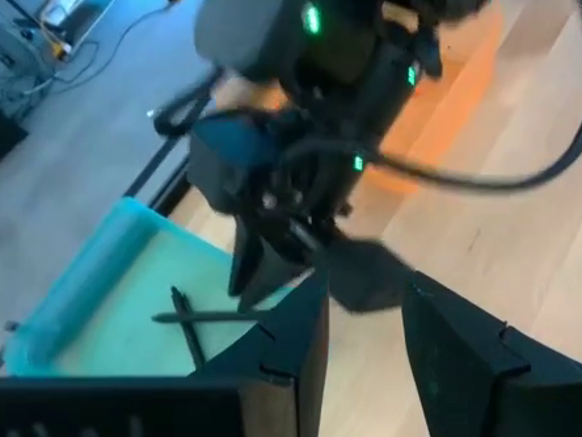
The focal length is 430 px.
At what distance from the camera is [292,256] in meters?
0.26

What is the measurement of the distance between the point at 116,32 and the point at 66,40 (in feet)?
1.37

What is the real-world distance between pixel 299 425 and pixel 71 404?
1.65 inches

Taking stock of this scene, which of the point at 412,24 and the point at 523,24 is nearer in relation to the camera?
the point at 412,24

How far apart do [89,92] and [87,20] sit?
0.80 metres

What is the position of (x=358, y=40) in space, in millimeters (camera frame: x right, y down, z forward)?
(33, -88, 207)

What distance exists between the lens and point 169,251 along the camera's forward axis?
0.48 metres

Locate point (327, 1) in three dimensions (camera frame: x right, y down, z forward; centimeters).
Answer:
(1.6, -9.5, 18.6)

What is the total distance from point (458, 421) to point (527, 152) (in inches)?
14.07

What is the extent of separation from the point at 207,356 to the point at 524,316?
273 mm

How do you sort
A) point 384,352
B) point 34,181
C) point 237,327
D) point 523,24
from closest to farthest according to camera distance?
point 384,352, point 237,327, point 523,24, point 34,181

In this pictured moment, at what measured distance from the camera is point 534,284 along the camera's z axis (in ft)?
1.01

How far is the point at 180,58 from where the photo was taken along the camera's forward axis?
228.9 centimetres

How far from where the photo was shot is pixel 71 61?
2771 mm

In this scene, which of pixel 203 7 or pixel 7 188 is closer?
pixel 203 7

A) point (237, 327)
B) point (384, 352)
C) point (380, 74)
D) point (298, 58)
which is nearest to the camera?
point (298, 58)

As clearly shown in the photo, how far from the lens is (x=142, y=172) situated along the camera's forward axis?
76.80 inches

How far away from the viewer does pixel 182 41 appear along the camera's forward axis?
2.36m

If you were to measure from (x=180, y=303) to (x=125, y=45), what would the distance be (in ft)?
8.49

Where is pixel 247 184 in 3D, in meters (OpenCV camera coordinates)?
(-0.022, -0.017, 0.218)

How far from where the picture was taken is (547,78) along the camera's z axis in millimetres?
388

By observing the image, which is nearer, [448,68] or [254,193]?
[254,193]

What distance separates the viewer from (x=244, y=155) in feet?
0.71
